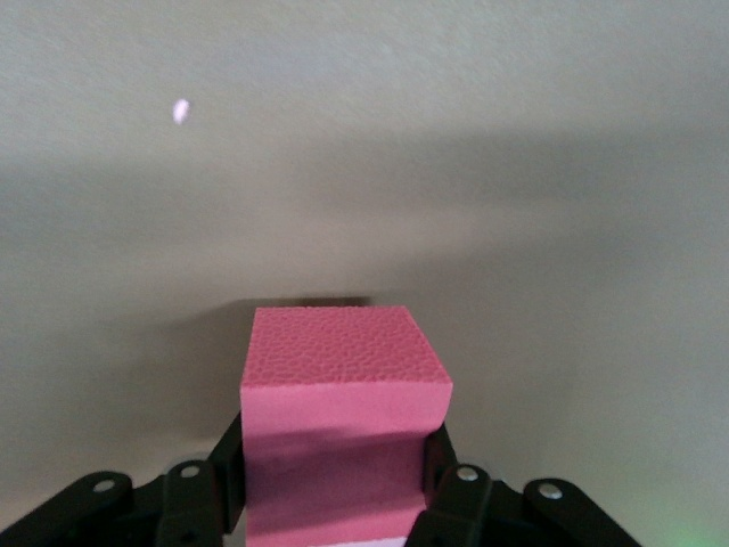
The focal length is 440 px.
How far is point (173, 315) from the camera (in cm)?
18.6
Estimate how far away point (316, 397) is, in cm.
12.0
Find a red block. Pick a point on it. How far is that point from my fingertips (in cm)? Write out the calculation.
Where the fingertips would meet: pixel (340, 445), depth ≈ 16.4 cm
Red block: pixel (345, 386), depth ≈ 12.1 cm
Forward = object depth - fingertip depth = 12.1 - 16.4 = -4.3 cm
Right of the fingertips ≈ 0.4 cm
Down from the fingertips ≈ -3.3 cm
Total distance = √(forward² + right² + down²) = √((-4.3)² + 0.4² + (-3.3)²) = 5.4 cm
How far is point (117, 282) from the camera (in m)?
0.18
